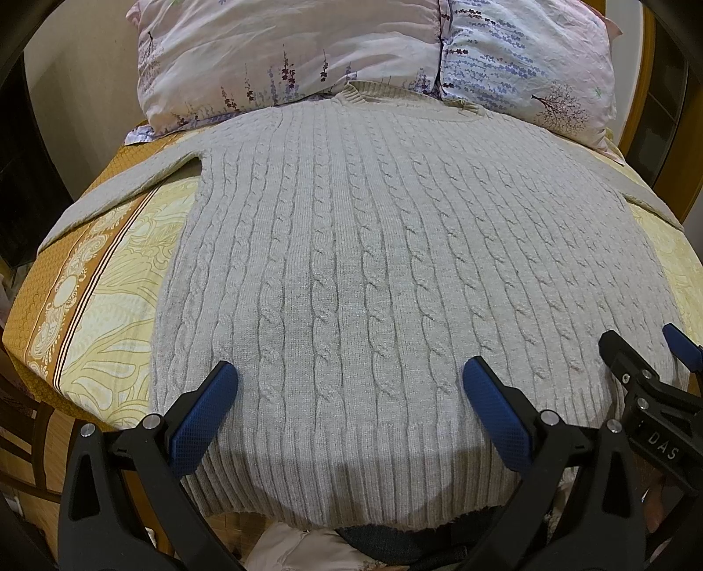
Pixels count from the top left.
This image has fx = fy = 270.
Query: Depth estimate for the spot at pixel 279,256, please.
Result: The camera is 5.9 in from the spot at pixel 279,256.
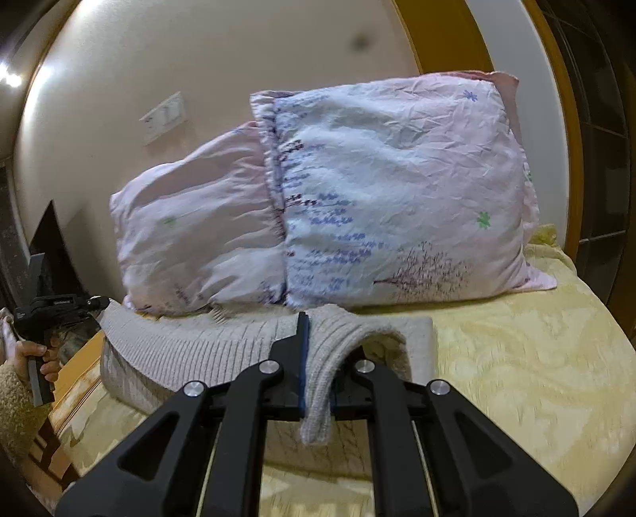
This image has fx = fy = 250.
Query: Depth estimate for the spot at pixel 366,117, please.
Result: The camera is 11.9 in from the spot at pixel 366,117.
